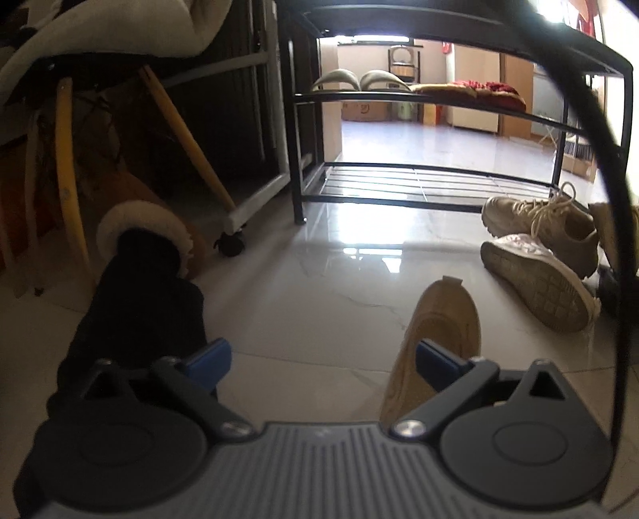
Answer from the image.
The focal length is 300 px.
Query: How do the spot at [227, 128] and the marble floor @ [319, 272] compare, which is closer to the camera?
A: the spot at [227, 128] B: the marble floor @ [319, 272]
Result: B: the marble floor @ [319, 272]
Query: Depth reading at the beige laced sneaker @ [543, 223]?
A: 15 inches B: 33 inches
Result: A: 15 inches
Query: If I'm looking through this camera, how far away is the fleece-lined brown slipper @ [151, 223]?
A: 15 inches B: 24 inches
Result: A: 15 inches
